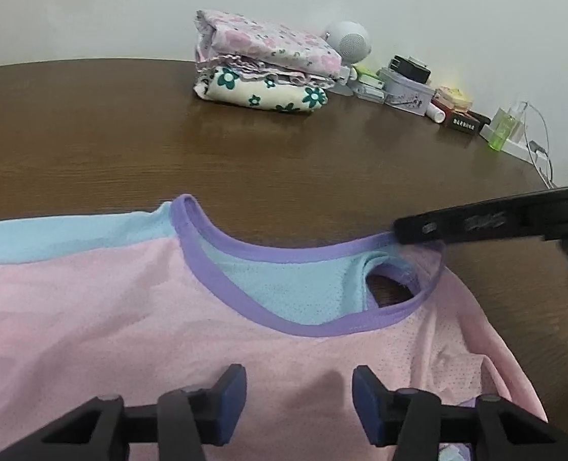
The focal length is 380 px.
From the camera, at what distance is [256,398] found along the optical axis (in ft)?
0.52

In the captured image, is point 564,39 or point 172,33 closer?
point 172,33

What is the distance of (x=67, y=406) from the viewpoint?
128mm

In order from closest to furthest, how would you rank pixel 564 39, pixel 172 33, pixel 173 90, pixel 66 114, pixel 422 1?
1. pixel 66 114
2. pixel 173 90
3. pixel 172 33
4. pixel 422 1
5. pixel 564 39

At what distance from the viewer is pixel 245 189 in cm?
30.2

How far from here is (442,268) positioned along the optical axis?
256 mm

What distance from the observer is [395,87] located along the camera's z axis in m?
0.67

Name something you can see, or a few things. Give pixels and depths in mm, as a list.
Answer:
- brown bench (250, 156): 350 mm
- pink shirt (138, 318): 172 mm

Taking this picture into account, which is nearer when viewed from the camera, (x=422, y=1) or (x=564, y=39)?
(x=422, y=1)

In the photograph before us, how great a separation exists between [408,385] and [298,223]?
145mm

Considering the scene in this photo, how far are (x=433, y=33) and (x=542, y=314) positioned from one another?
63.7cm

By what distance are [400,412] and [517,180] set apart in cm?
66.7

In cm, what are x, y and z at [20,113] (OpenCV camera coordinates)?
(-28.4, -13.7, 32.3)

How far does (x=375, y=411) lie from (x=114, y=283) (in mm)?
147

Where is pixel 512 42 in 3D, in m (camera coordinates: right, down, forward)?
(0.539, -0.481, 0.718)

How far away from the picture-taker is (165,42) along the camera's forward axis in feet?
1.83

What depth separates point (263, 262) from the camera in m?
0.23

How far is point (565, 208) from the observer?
0.14 meters
